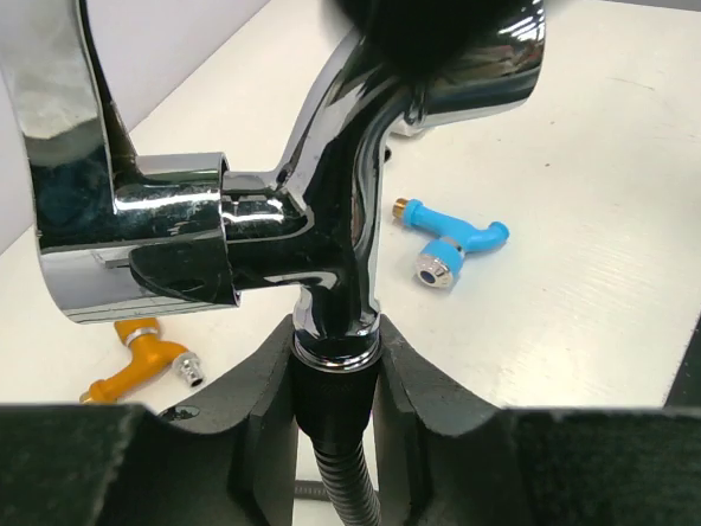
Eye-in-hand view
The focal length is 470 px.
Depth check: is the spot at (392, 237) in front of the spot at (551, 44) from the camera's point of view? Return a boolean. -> true
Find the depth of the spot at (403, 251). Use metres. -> Approximately 0.453 m.
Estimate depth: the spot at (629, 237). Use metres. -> About 0.410 m.
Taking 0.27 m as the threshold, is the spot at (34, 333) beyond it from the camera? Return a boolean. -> true
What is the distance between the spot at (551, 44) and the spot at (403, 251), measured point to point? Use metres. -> Somewhere around 0.334 m.
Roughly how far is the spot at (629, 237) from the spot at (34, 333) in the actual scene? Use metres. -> It comes to 0.608 m.
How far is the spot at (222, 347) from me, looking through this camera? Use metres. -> Its depth is about 0.439 m.
